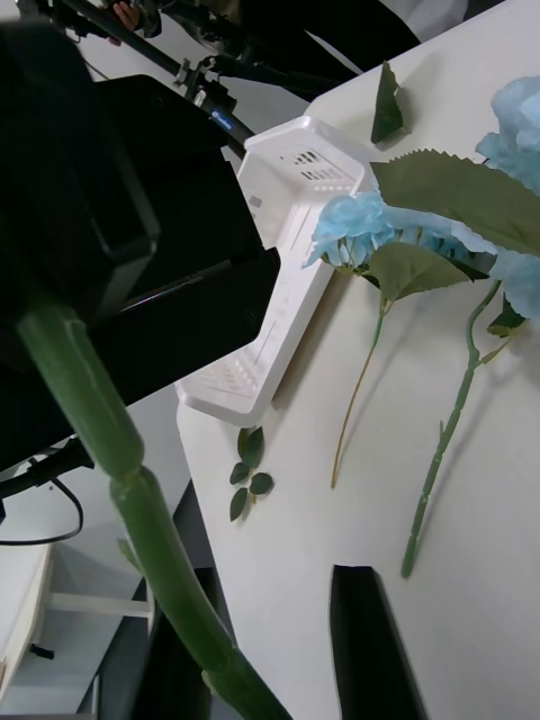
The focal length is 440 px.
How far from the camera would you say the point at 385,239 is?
0.359 m

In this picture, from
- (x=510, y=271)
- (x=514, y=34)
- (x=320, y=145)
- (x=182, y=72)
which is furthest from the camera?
(x=182, y=72)

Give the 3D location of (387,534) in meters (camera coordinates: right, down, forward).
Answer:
(0.098, 0.138, 0.351)

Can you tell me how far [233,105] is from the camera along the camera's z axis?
111.0 centimetres

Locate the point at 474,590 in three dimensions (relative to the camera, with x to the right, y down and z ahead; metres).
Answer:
(0.132, 0.144, 0.275)

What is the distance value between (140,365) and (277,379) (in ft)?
1.481

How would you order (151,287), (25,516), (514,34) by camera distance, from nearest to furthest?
(151,287) < (514,34) < (25,516)

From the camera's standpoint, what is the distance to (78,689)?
10.089 feet

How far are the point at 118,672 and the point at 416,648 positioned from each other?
3.357 meters

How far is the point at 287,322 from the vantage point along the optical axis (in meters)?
0.623

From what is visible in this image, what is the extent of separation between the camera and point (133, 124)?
0.094m

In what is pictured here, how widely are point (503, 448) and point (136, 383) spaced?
267 mm

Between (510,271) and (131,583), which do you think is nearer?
(510,271)

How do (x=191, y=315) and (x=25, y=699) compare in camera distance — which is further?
(x=25, y=699)

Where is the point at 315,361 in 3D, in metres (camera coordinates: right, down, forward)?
(0.062, 0.000, 0.533)

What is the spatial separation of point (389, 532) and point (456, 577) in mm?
67

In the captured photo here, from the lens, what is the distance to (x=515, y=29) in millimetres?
409

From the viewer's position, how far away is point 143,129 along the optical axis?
0.310ft

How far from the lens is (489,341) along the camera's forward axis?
1.068ft

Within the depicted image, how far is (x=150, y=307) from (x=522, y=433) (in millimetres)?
267

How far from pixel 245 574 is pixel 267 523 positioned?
6.9 centimetres

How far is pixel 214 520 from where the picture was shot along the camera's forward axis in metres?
0.644

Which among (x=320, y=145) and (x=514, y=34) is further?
(x=320, y=145)
